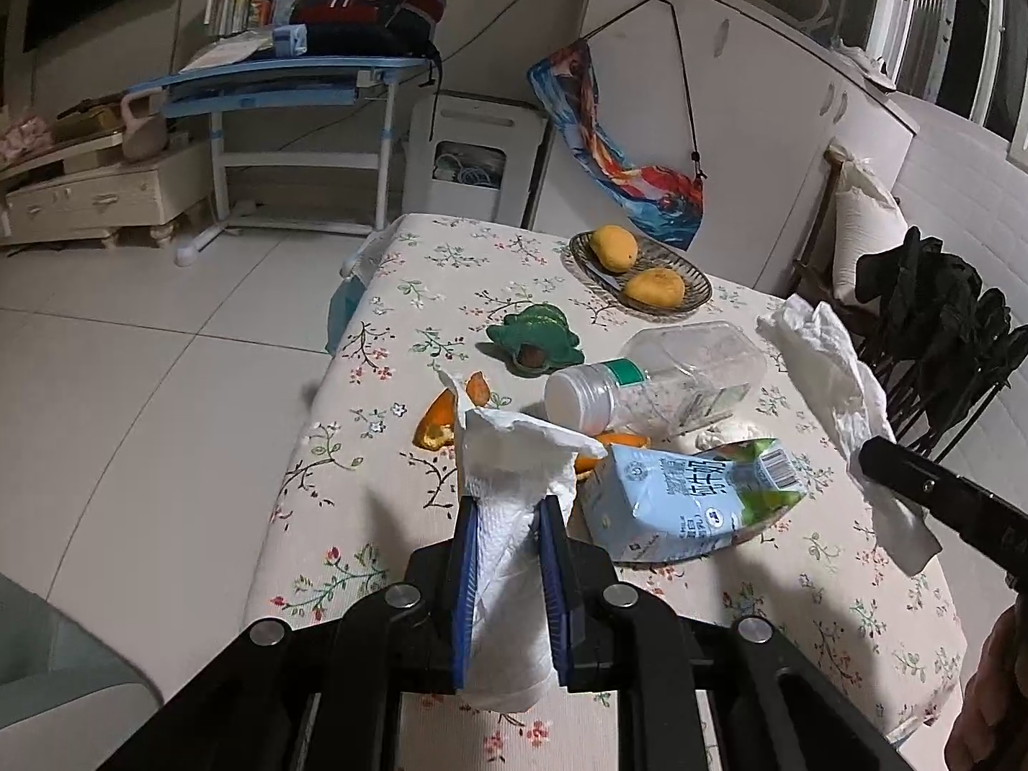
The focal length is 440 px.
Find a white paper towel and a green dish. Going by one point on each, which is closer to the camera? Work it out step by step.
White paper towel: at (514, 464), depth: about 12.6 cm
Green dish: at (535, 341), depth: about 28.5 cm
Comparison: 12.6 < 28.5
Answer: white paper towel
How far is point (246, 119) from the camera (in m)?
1.072
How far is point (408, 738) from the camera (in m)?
0.128
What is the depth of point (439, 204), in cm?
118.2
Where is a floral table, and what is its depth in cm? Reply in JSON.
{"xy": [391, 507], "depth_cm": 20.3}
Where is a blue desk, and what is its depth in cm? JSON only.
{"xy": [290, 86], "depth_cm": 74.5}
